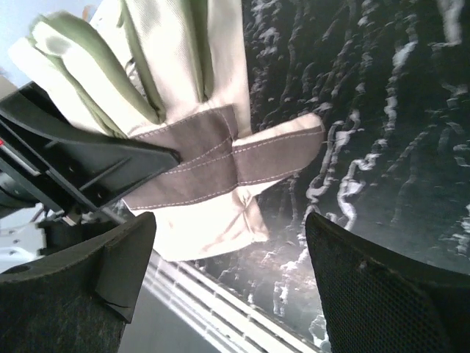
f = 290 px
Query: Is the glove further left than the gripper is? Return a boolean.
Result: True
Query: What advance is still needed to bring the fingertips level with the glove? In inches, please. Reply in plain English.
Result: Projected onto the approach axis, the distance from the fingertips to the glove comes to 3.1 inches.
